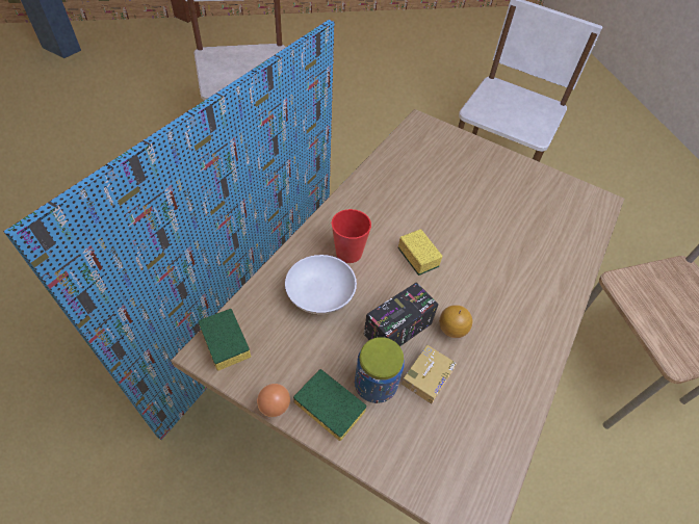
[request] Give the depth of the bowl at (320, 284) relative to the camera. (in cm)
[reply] Roughly 106.8 centimeters.
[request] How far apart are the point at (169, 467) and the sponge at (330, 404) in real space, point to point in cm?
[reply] About 107.4 centimeters.
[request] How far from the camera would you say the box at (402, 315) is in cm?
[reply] Roughly 94.0 centimeters.
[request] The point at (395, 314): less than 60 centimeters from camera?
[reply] no
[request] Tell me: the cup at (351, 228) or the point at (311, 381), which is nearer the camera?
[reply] The nearer one is the point at (311, 381).
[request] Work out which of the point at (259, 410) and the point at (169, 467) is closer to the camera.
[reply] Should be the point at (259, 410).
